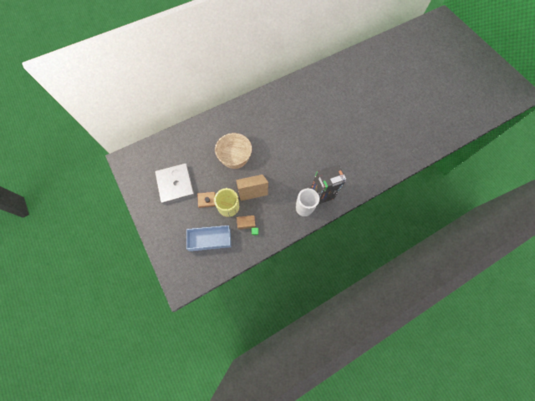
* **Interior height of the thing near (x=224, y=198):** 7.0 centimeters
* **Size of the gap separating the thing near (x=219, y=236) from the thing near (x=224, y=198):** 4.1 centimeters
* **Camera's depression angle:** 70°
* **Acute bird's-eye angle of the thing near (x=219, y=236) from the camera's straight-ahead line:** 82°
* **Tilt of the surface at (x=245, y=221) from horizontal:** 2°
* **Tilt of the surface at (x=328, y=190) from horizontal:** 89°
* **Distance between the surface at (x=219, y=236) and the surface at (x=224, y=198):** 13.9 centimeters
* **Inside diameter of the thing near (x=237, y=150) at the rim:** 12.9 centimeters
